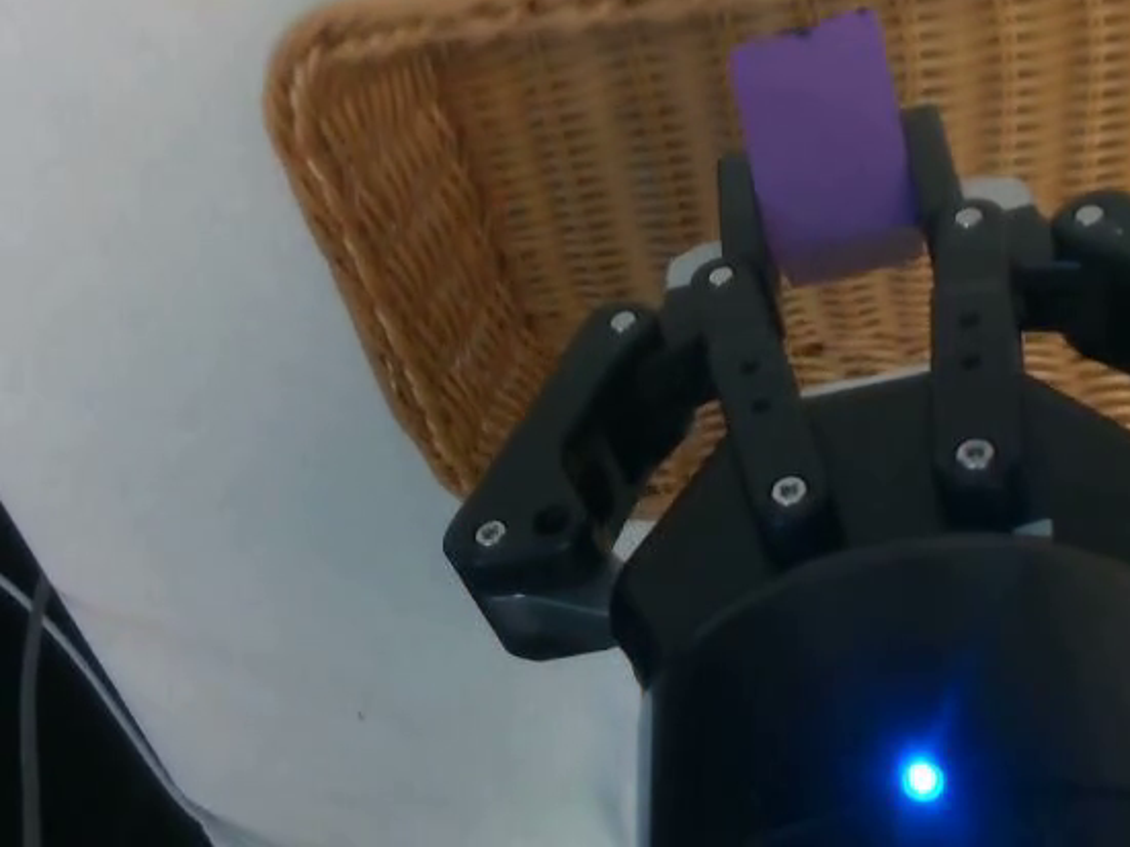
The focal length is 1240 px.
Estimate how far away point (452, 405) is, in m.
0.403
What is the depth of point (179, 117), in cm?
40.5
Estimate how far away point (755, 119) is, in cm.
20.6
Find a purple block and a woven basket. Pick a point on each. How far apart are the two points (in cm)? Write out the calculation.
Purple block: at (811, 97), depth ≈ 20.4 cm
Woven basket: at (474, 132), depth ≈ 38.3 cm
Offset across the image ≈ 8.7 cm
Depth offset = 38.3 - 20.4 = 17.9 cm
Straight-line distance = √(offset across the image² + depth offset²) = √(8.7² + 17.9²) = 19.9 cm
